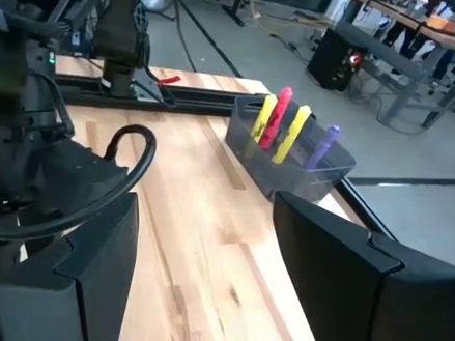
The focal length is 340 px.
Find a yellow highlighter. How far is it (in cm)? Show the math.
Pixel: (272, 101)
Endpoints: (254, 139), (273, 94)
Span in pixels = √((273 − 254)² + (139 − 94)²) = 49 px
Real span ≈ 7.9 cm
Distance = focal length × real span ÷ span in pixels = 340 × 7.9 ÷ 49 = 54.8 cm
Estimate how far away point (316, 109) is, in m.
2.992
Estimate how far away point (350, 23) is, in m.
3.583
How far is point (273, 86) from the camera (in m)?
3.130
